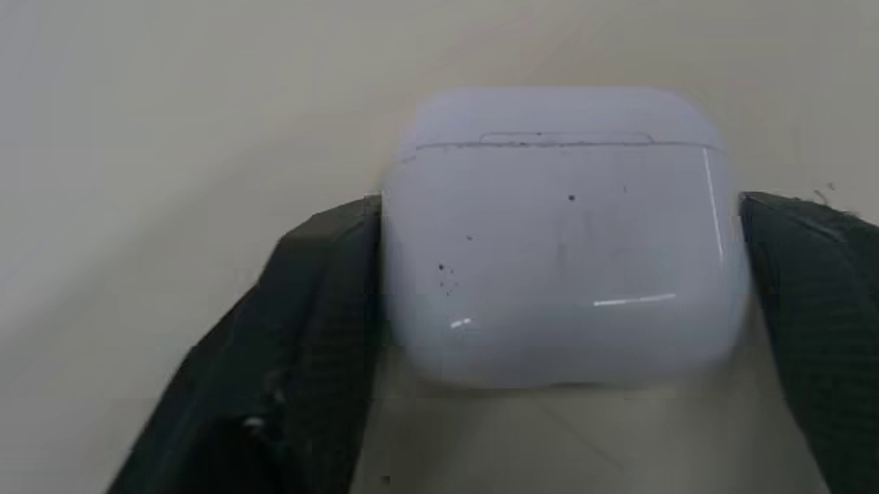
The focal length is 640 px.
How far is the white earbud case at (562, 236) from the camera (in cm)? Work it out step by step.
Actual span ≈ 4.9 cm
Endpoints: (384, 240), (742, 232)
Span in the image = sqrt((742 - 384)^2 + (240 - 232)^2) = 358 px
Distance from the camera = focal length * actual span / span in the image = 640 * 4.9 / 358 = 8.8 cm
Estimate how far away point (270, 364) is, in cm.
6.2
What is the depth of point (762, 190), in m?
0.104
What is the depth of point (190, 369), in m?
0.063
